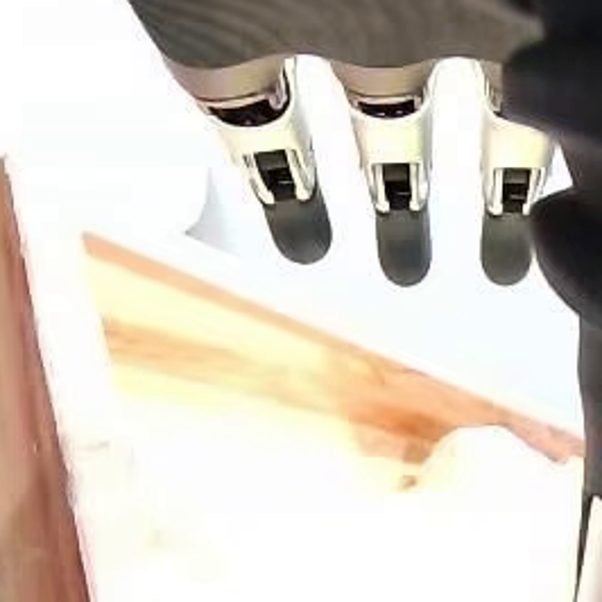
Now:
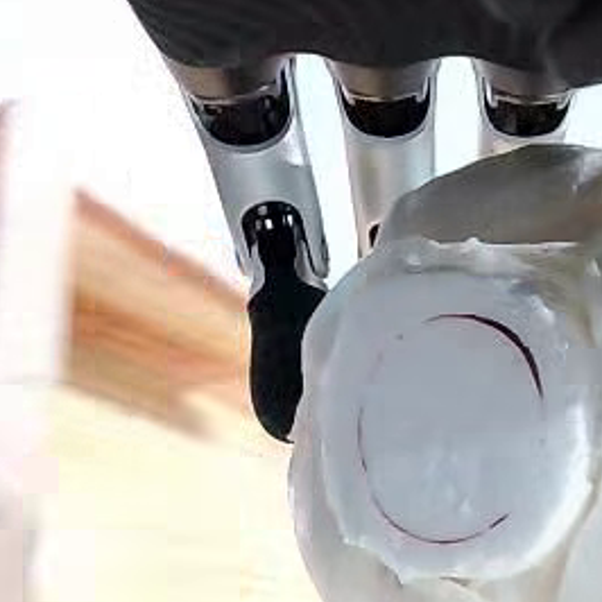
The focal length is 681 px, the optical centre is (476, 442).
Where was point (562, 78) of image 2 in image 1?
on the gripper
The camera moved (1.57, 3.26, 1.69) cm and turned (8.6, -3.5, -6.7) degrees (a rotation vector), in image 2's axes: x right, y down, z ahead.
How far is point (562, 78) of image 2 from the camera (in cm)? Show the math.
In image 1: it moves with the camera, so can't triangulate
Depth by eye ≈ 6.6 cm
